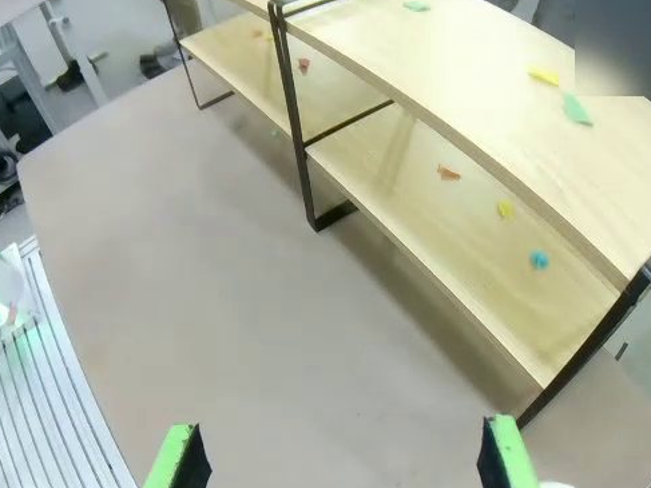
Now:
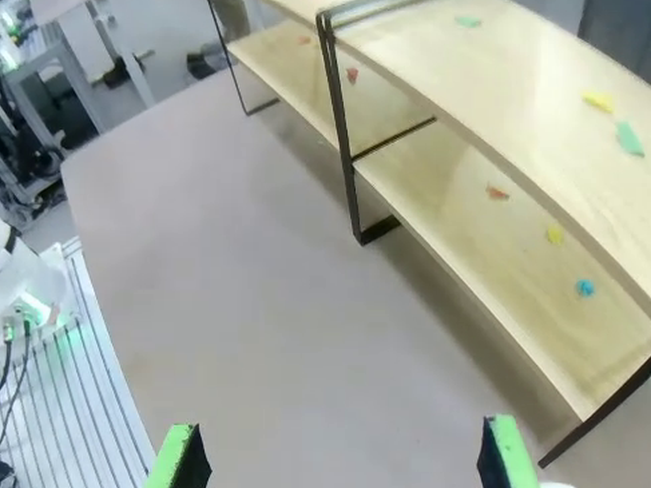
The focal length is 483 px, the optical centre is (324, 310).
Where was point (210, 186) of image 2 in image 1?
[165, 179]
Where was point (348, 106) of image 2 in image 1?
[300, 94]
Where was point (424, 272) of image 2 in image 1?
[379, 255]
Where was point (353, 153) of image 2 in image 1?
[305, 138]
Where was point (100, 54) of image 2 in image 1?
[54, 57]
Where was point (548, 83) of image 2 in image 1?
[496, 61]
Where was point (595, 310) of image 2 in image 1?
[550, 281]
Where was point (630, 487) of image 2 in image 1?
[595, 458]
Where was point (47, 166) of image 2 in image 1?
[2, 170]
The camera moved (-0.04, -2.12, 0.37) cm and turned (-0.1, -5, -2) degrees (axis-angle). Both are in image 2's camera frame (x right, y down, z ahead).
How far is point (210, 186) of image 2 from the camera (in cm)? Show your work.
Same point in image 1: (165, 179)
Lens distortion: too large to triangulate
Depth by eye: about 81.9 cm
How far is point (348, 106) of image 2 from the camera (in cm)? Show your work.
Same point in image 1: (300, 94)
Lens distortion: too large to triangulate
Depth by eye: about 63.3 cm
